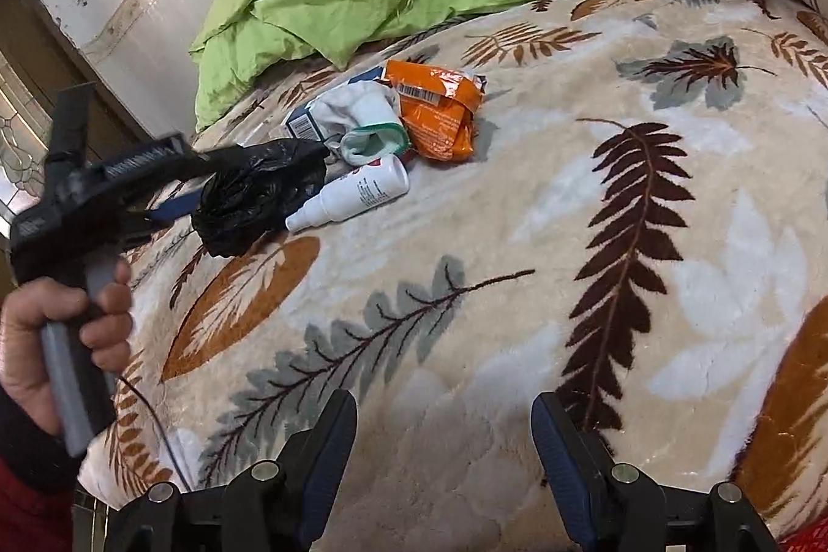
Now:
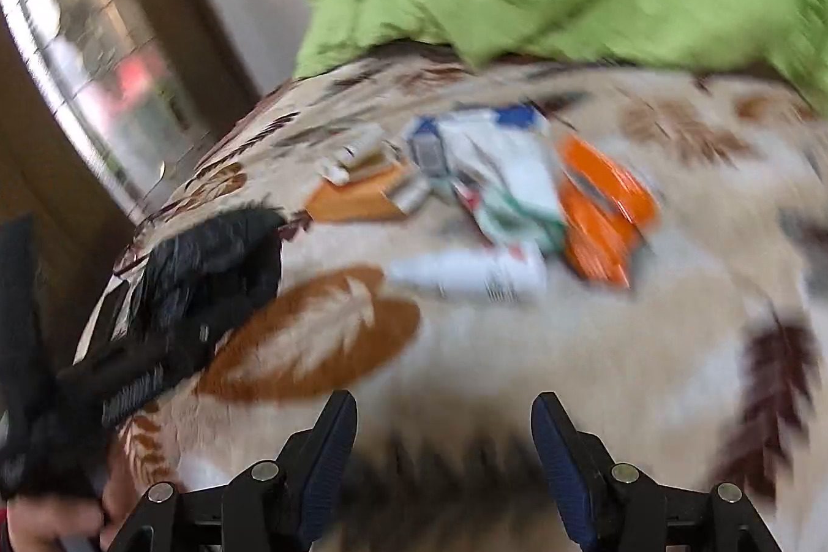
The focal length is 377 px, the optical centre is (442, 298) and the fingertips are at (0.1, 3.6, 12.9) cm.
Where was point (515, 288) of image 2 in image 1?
[379, 187]
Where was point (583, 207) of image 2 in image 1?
[416, 108]
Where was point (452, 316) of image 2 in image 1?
[341, 229]
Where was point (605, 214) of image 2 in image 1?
[433, 105]
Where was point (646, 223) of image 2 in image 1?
[482, 107]
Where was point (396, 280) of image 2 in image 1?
[297, 227]
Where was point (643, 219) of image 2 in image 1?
[474, 102]
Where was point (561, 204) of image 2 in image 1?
[399, 115]
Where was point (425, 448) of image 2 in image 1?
[336, 327]
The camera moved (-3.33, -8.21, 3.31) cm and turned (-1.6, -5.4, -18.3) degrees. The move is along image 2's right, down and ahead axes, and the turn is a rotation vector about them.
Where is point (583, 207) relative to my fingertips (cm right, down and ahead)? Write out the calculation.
Match in image 1: (416, 108)
Lens distortion: too large to triangulate
Depth: about 19.9 cm
Right of the camera: about 8.0 cm
Down from the camera: about -5.1 cm
From the fingertips = (right, down, depth) - fingertips = (8.0, -5.1, 19.9) - (0.1, 3.6, 12.9) = (7.9, -8.7, 7.0) cm
Between the fingers? no
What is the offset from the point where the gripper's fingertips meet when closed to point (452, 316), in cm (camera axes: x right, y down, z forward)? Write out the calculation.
Match in image 1: (341, 229)
Lens distortion: small
Without the rotation = (341, 229) rotated by (1.6, 5.4, 18.3) degrees = (405, 197)
Shift in y = 197 - 316 = -119 px
Pixels from centre = 197 - 298 = -101 px
Depth = (focal length * move down - pixels from centre * move ahead) / shift = (377 * (-8.21) - (-101) * 3.31) / (-119) = (-3095.17 - (-334.31)) / (-119) = -2760.86 / (-119) = 23.2 cm
Right of the camera = (x - centre x) * depth / focal length = (452 - 442) * 23.2 / 377 = 0.6 cm
Down from the camera = (y - centre y) * depth / focal length = (316 - 298) * 23.2 / 377 = 1.1 cm
From the fingertips = (right, down, depth) - fingertips = (0.6, 1.1, 23.2) - (0.1, 3.6, 12.9) = (0.5, -2.5, 10.3) cm
Between the fingers? no
